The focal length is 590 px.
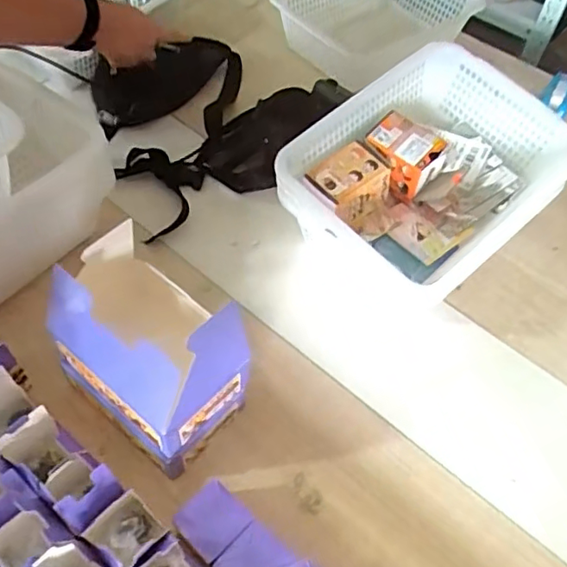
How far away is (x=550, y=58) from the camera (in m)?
1.643

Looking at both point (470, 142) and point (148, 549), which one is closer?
point (148, 549)

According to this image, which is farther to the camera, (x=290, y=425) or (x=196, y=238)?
(x=196, y=238)

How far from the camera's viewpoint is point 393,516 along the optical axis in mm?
661

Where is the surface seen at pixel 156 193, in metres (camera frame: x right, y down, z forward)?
(-0.192, -0.136, 0.890)

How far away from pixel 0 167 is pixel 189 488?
1.303 ft

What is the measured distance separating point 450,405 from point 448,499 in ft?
0.401

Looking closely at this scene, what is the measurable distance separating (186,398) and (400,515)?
289mm

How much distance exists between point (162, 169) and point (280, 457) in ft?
1.628

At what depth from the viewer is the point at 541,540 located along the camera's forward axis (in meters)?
0.665

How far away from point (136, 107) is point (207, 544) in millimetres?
758

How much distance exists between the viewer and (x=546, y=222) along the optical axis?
3.064 ft

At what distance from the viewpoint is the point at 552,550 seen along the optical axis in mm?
659

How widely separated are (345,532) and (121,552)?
240mm

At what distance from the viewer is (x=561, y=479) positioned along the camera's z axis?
0.678m

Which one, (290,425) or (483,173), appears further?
(483,173)

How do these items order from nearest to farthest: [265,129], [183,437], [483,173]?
[183,437] < [483,173] < [265,129]

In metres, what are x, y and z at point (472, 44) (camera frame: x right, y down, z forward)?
(0.388, -0.491, 1.200)

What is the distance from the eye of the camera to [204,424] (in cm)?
62.6

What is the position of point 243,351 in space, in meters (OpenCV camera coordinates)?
(-0.040, 0.069, 0.599)

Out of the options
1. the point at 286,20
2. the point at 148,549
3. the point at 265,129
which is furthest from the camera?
the point at 286,20

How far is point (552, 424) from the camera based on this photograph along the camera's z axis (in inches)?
27.74

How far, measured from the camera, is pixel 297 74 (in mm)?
1085
